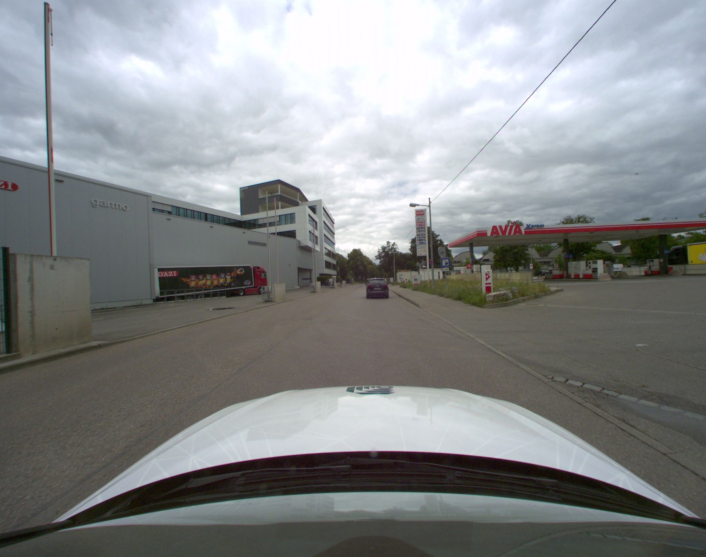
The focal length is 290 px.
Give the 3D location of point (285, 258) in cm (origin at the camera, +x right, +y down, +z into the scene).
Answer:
(-1192, -352, 5177)

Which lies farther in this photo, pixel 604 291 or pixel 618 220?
pixel 618 220

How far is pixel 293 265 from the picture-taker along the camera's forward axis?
177ft

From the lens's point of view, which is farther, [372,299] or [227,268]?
[227,268]

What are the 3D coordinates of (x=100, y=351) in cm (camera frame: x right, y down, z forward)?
(-578, 165, 687)

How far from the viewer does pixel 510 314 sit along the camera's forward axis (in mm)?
9924

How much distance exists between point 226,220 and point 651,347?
2763 inches

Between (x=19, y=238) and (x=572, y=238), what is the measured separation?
4926 cm

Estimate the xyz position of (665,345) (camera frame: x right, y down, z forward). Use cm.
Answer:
(586, 124, 510)

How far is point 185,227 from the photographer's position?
34962 mm

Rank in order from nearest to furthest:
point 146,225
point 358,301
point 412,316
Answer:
1. point 412,316
2. point 358,301
3. point 146,225

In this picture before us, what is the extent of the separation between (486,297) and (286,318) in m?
8.68

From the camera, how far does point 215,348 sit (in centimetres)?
661

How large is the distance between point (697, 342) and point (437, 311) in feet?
24.7

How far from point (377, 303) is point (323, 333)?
961cm

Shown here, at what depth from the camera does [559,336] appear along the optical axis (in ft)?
20.9

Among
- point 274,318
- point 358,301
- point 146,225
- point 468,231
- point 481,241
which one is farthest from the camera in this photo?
point 481,241

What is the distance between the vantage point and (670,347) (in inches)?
197

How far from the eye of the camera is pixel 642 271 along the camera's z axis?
1336 inches

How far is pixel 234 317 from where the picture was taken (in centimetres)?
1275

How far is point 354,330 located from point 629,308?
9611 millimetres

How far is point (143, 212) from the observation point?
25.6 meters

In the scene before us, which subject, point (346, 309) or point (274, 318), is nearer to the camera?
point (274, 318)
